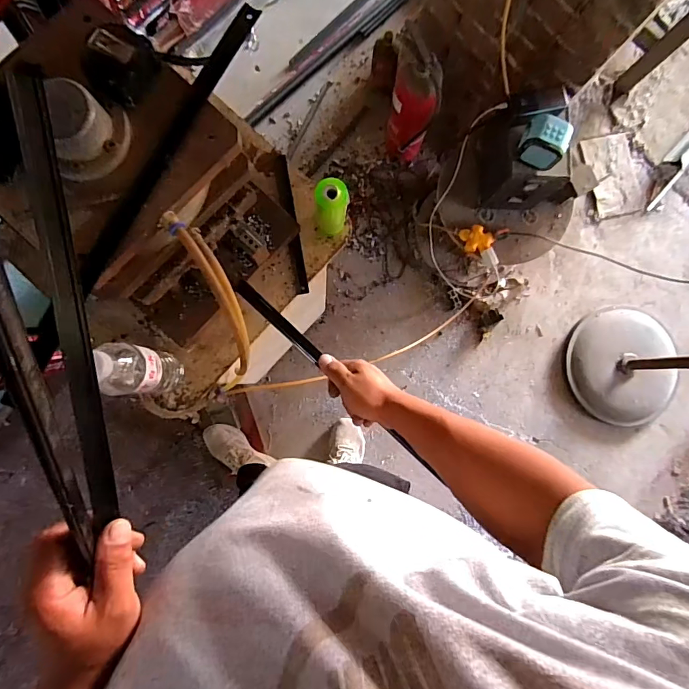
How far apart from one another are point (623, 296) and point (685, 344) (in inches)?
10.77

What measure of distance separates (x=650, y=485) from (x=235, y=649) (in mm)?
1778

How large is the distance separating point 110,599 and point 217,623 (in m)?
0.104

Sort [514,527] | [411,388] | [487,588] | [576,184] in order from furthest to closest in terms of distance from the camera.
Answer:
[411,388] → [576,184] → [514,527] → [487,588]

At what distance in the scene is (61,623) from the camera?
32.5 centimetres

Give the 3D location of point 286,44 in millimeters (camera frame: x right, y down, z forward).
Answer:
(-216, -1122, 1634)

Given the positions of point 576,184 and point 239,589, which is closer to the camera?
point 239,589

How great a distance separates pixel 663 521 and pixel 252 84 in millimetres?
2187

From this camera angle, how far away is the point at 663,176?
165.0cm

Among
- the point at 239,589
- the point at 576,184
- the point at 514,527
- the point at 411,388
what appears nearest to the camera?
the point at 239,589

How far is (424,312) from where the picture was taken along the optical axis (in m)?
1.571

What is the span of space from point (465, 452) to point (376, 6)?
1.787 meters

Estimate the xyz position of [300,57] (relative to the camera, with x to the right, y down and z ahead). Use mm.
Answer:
(-165, -1074, 1639)

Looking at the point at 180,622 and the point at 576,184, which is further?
the point at 576,184

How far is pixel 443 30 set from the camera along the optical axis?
1.287 m

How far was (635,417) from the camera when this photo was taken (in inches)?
62.25

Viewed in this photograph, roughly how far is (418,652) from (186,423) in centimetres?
140.4

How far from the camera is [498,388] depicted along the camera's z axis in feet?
5.129

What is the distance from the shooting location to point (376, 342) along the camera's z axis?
60.63 inches

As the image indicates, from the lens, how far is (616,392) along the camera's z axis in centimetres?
157.5

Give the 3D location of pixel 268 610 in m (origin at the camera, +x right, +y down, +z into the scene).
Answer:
(-0.048, 0.168, 0.276)

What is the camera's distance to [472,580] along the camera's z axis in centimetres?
27.5

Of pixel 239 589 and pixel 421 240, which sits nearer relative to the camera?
pixel 239 589
